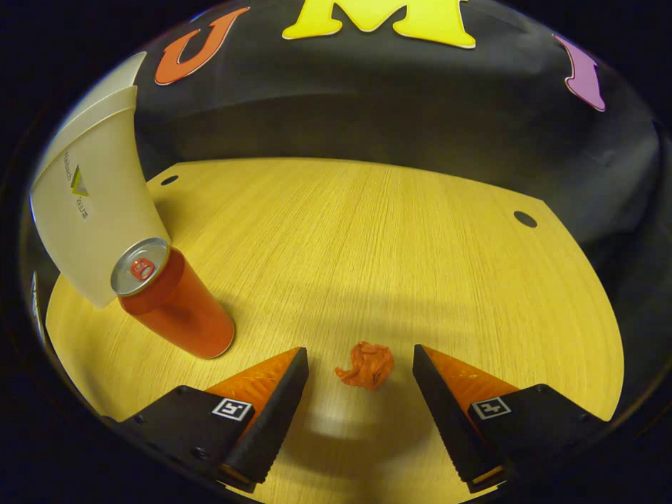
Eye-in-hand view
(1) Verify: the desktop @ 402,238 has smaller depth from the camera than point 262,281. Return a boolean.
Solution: false
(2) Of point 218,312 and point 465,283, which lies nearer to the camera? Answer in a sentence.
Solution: Of point 218,312 and point 465,283, nearest the camera position is point 218,312.
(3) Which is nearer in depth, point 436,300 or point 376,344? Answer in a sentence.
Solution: Of point 436,300 and point 376,344, the lower depth value goes to point 376,344.
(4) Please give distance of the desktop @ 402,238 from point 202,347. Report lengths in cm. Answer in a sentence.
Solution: The vector from the desktop @ 402,238 to point 202,347 has a length of 25.5 centimetres.
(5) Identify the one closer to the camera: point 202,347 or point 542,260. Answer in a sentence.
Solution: Between point 542,260 and point 202,347, the nearer to the camera turns out to be point 202,347.
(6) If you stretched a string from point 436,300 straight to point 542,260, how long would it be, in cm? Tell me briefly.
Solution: Straight-line distance, point 436,300 to point 542,260: 23.0 centimetres.
